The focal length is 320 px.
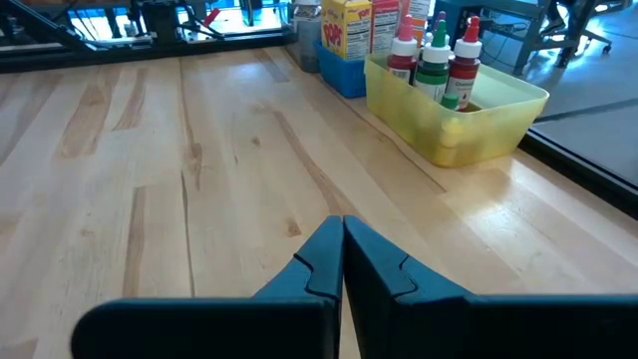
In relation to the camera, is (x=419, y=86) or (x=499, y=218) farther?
(x=419, y=86)

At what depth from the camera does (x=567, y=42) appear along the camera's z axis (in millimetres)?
2695

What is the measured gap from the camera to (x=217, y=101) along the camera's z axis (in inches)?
18.18

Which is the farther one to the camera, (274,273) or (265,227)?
(265,227)

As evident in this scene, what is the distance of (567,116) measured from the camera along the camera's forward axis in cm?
218.9

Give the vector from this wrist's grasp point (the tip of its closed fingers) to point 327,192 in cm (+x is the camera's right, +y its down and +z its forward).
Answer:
(-0.1, -0.6, 19.4)

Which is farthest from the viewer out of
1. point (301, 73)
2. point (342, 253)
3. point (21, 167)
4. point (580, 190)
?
point (301, 73)

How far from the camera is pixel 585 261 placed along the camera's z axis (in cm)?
24.1

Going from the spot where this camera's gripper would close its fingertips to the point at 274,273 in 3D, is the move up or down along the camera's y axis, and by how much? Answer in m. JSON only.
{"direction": "down", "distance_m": 0.049}

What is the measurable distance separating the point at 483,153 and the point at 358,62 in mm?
208

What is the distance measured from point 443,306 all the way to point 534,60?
3826 millimetres

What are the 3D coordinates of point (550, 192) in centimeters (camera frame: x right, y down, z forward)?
(22.1, 1.3, 30.4)

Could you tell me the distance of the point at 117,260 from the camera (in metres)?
0.240

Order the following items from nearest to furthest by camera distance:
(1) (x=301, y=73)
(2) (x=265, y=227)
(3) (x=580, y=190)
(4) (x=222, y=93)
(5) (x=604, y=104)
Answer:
(2) (x=265, y=227)
(3) (x=580, y=190)
(4) (x=222, y=93)
(1) (x=301, y=73)
(5) (x=604, y=104)

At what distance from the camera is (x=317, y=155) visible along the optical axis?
0.354m

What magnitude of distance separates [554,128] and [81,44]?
8.043 feet

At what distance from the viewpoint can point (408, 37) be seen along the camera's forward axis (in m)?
0.367

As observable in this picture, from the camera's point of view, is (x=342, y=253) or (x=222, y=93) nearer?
(x=342, y=253)

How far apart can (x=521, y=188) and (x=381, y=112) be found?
0.587ft

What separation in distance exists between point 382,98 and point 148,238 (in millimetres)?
292

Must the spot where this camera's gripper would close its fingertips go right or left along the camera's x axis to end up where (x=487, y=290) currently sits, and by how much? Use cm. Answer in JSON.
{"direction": "right", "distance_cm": 10.7}

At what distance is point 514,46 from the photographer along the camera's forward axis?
2856 mm

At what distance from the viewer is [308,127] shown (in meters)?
0.404

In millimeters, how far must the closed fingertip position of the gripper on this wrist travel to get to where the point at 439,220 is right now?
191

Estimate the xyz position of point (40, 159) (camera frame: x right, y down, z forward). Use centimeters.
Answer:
(-29.8, -2.2, 34.6)

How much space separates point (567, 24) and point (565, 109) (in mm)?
1008

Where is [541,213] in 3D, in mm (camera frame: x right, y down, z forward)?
(197, 30, 282)
